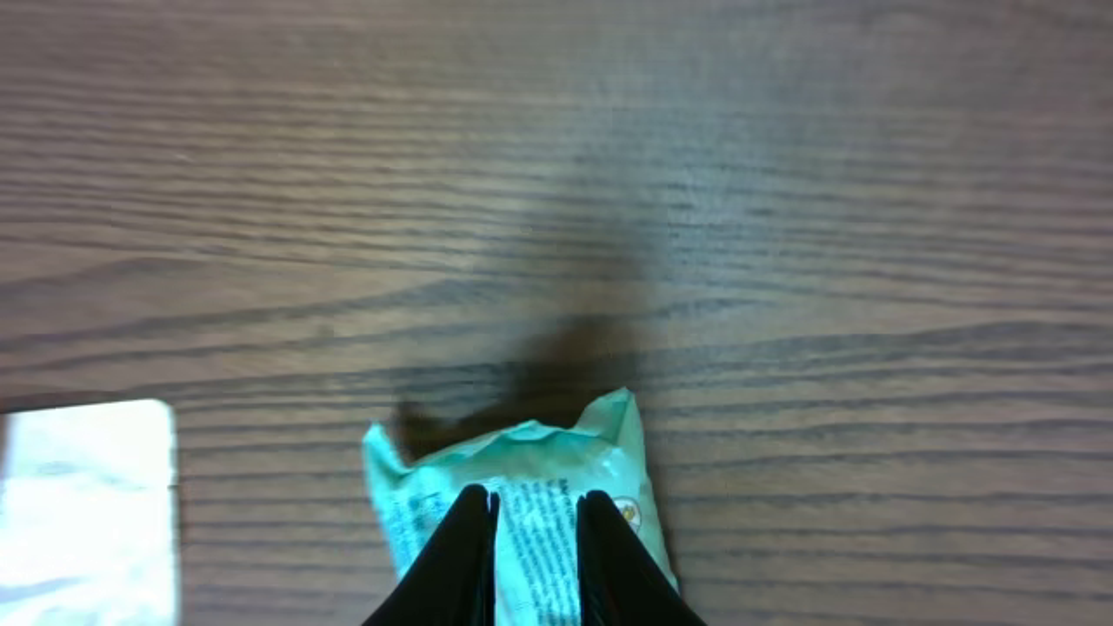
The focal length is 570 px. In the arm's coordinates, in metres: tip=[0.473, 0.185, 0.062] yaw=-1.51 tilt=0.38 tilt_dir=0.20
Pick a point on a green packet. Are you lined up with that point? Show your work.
Green packet: at (534, 461)
Spot straight below the gripper: (560, 454)
Error right in the picture ≈ -0.005 m
Error up in the picture ≈ -0.002 m
Picture right, in the arm's axes = (cos(yaw), sin(yaw)) = (cos(-1.51), sin(-1.51)) = (0.061, -0.998)
Picture up, in the arm's axes = (-sin(yaw), cos(yaw)) = (0.998, 0.061)
Move = error right × picture right + error up × picture up = -0.005 × (0.061, -0.998) + (-0.002) × (0.998, 0.061) = (-0.002, 0.005) m
New position = tip + move = (0.473, 0.185) + (-0.002, 0.005) = (0.471, 0.190) m
Length of the move = √((-0.002)² + 0.005²) = 0.005 m
Lined up (within 0.02 m)? 0.005 < 0.02, so yes
